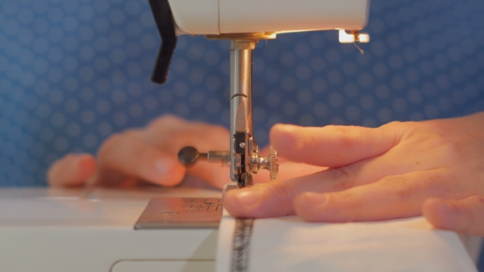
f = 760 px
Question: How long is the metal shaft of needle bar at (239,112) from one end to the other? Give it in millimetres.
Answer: roughly 64 mm

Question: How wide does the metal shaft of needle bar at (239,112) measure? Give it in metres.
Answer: roughly 0.009 m

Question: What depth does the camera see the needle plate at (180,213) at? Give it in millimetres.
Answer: roughly 329 mm

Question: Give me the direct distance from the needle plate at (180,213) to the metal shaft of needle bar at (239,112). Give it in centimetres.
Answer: roughly 5.1 cm

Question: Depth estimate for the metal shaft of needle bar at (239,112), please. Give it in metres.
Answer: roughly 0.336 m

